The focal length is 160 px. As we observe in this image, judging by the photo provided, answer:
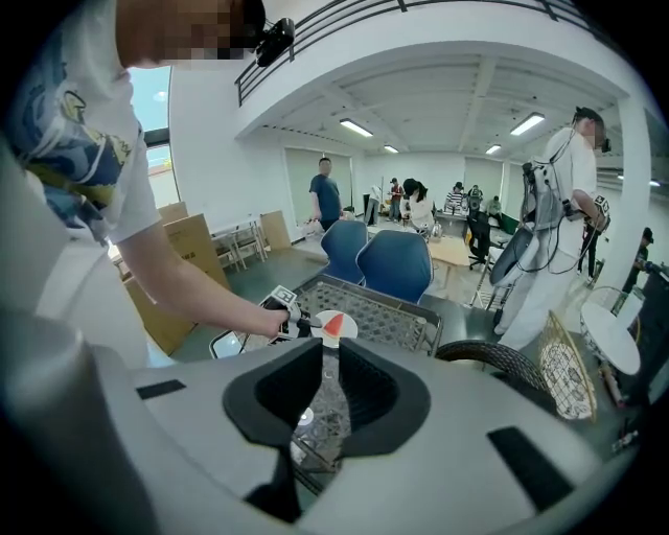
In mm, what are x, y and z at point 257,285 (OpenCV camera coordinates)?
(-1094, 309, 2138)

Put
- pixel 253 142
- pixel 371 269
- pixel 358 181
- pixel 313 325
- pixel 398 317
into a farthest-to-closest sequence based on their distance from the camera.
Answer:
pixel 358 181 → pixel 253 142 → pixel 371 269 → pixel 398 317 → pixel 313 325

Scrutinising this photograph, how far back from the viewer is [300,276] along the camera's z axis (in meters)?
2.319

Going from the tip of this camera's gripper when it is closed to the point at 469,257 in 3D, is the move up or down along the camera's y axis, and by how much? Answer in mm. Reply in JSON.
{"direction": "up", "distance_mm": 185}

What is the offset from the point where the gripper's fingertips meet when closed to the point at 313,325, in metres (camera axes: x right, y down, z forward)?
(-0.057, 0.140, 0.370)

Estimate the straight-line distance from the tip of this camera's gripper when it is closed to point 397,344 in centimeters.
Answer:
44.8

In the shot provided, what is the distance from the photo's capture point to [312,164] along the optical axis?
13.832ft

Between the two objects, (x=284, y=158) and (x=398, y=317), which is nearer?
(x=398, y=317)

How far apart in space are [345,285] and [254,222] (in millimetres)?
2775

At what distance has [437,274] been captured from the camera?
2.346 metres

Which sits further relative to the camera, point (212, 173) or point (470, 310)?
point (212, 173)

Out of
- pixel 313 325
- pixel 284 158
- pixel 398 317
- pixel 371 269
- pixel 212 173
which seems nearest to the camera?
pixel 313 325

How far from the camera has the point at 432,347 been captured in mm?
407

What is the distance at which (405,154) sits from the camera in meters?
4.830

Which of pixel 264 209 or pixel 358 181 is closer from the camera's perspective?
pixel 264 209

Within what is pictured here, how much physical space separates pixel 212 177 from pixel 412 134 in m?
5.102

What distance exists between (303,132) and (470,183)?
18.355ft

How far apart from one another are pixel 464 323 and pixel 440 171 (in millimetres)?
5650

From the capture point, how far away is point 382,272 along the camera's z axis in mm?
932

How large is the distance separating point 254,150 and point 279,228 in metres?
1.891

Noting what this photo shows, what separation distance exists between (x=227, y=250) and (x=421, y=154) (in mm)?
6593

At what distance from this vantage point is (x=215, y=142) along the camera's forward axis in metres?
2.168

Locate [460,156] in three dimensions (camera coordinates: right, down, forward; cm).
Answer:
(433.8, -370.3, 387.1)

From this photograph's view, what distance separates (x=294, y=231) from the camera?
13.828ft

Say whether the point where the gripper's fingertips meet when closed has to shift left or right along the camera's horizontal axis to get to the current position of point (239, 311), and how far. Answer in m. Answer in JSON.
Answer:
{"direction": "left", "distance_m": 0.213}

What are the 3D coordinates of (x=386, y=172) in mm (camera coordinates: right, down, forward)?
(2035, -3534, 5419)

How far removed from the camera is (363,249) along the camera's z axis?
0.963 meters
